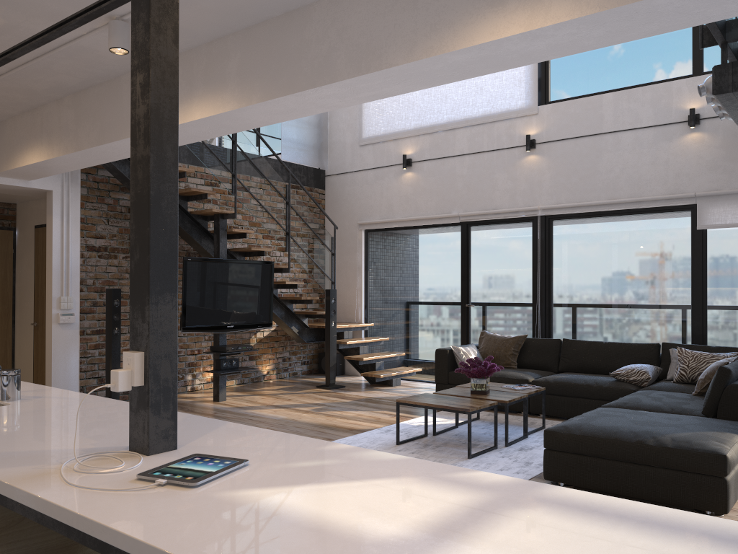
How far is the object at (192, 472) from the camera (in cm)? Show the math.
Edges: (137, 477), (248, 461)
Real span ≈ 29.2 cm
Span in the image = √((248 - 137)² + (477 - 461)²) = 112 px
Focal length ≈ 640 px
Depth = focal length · real span / span in the image = 640 · 29.2 / 112 = 166.9 cm
